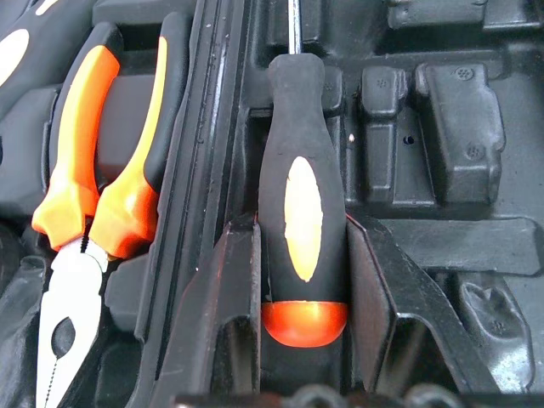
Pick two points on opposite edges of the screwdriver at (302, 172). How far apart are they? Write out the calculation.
Actual size ≈ 2.1 cm
Opposite edges: (260, 174), (339, 172)
Apparent size = sqrt((339 - 260)^2 + (174 - 172)^2) = 79 px
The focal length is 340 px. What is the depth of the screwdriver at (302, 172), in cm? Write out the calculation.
Distance = focal length * actual size / apparent size = 340 * 2.1 / 79 = 9.0 cm
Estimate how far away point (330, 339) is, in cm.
7.7
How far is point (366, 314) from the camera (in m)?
0.07
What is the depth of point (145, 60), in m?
0.15
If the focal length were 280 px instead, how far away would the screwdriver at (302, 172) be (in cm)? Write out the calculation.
Distance = focal length * actual size / apparent size = 280 * 2.1 / 79 = 7.4 cm
